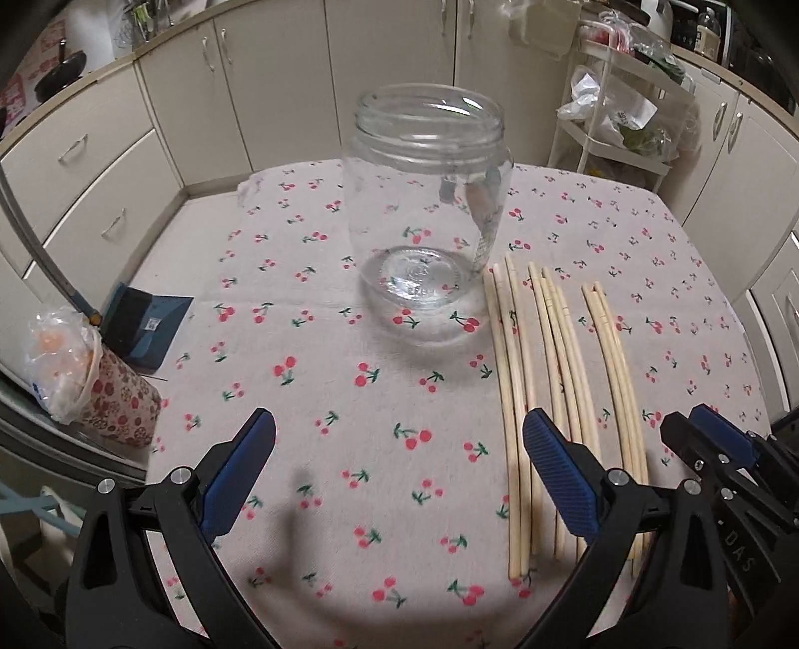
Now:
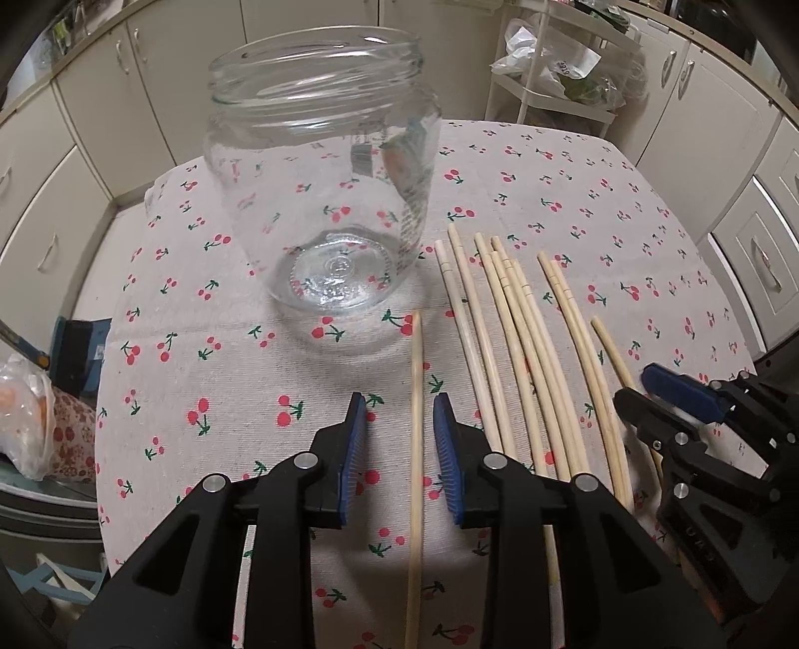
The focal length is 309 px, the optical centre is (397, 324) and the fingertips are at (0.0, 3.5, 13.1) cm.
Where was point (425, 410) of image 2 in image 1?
[475, 390]
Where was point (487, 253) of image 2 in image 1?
[537, 279]
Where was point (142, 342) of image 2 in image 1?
[237, 305]
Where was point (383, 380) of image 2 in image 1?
[445, 362]
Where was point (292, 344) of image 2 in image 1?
[376, 325]
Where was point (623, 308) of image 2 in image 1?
[646, 339]
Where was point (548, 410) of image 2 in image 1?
[572, 407]
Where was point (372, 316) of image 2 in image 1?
[442, 314]
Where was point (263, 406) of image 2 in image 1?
[344, 368]
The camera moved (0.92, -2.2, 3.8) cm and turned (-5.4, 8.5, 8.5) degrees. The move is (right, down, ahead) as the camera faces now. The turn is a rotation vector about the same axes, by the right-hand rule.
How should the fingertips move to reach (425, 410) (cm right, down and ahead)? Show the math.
Same point in image 1: (475, 390)
Lens distortion: small
With the camera's turn undone = (475, 390) rotated by (5.4, -8.5, -8.5) degrees = (433, 350)
Parallax in y = 350 - 410 = -60 px
Pixels from centre = 350 - 324 = 26 px
Depth = (focal length * move down - pixels from centre * move ahead) / parallax = (309 * (-2.2) - 26 * 3.8) / (-60) = (-679.8 - 98.8) / (-60) = -778.6 / (-60) = 13.0 cm
Right of the camera = (x - centre x) * depth / focal length = (425 - 397) * 13.0 / 309 = 1.2 cm
Down from the camera = (y - centre y) * depth / focal length = (410 - 324) * 13.0 / 309 = 3.6 cm
From the fingertips = (right, down, depth) - fingertips = (1.2, 3.6, 13.0) - (0.0, 3.5, 13.1) = (1.2, 0.1, -0.1) cm
Between the fingers? yes
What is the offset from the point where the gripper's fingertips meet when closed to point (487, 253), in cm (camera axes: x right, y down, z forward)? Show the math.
Same point in image 1: (537, 279)
Lens distortion: too large to triangulate
Estimated depth ≈ 17.1 cm
Right of the camera ≈ 5.3 cm
Down from the camera ≈ -4.1 cm
From the fingertips = (right, down, depth) - fingertips = (5.3, -4.1, 17.1) - (0.0, 3.5, 13.1) = (5.3, -7.6, 4.0) cm
Between the fingers? no
